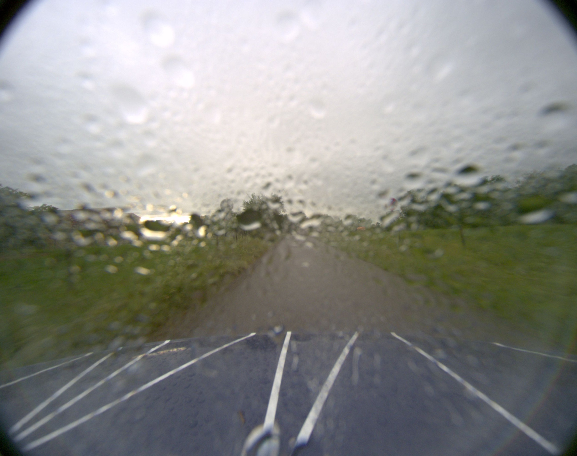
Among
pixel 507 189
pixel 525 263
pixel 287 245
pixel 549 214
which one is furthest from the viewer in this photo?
pixel 507 189

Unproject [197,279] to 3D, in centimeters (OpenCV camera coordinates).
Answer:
(-233, 123, 514)

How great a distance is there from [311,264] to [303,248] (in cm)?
785

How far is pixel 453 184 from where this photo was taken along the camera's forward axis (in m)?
79.6

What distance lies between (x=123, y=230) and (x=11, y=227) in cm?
1567

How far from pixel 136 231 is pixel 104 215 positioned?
6.49m

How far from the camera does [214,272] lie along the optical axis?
232 inches

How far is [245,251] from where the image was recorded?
10.9 metres

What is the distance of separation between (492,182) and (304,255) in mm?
89786

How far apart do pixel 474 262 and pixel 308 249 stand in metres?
10.7

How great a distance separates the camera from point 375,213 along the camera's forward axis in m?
9.48

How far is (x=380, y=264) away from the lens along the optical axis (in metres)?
8.56

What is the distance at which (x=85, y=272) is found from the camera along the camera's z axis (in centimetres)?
756

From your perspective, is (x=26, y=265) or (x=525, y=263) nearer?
(x=525, y=263)

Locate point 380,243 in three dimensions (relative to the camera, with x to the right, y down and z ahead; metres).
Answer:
(6.20, 0.91, 13.83)

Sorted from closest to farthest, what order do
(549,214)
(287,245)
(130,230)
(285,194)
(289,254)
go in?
(289,254)
(287,245)
(285,194)
(130,230)
(549,214)

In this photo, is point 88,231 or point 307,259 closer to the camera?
point 307,259

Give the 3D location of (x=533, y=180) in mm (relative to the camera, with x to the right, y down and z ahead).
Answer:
(77321, -15671, 64252)

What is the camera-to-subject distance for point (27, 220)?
23618mm

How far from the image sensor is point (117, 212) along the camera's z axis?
4145cm

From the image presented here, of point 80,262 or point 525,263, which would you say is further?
point 80,262

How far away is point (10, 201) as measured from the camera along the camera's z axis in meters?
22.4

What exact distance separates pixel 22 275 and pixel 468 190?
101m
